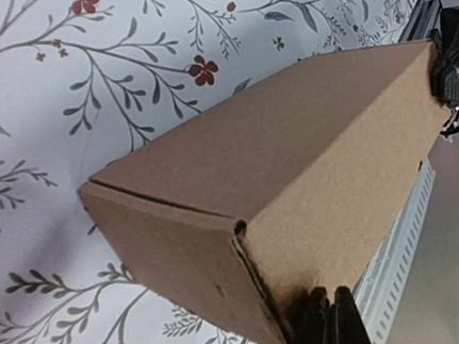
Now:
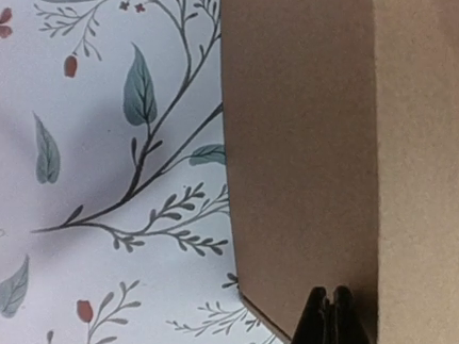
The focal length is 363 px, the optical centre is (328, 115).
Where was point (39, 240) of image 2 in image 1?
out of view
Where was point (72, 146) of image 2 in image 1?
out of view
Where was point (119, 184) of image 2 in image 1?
out of view
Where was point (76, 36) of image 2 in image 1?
out of view
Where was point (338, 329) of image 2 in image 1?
on the gripper
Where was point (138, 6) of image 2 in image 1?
out of view
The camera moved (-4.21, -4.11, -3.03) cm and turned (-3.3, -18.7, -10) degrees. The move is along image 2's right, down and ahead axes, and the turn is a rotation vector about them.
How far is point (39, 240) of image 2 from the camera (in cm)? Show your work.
In image 1: out of view, so can't triangulate
Depth ≈ 10.5 cm
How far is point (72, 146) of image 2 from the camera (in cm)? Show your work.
In image 1: out of view, so can't triangulate
Depth ≈ 11.5 cm
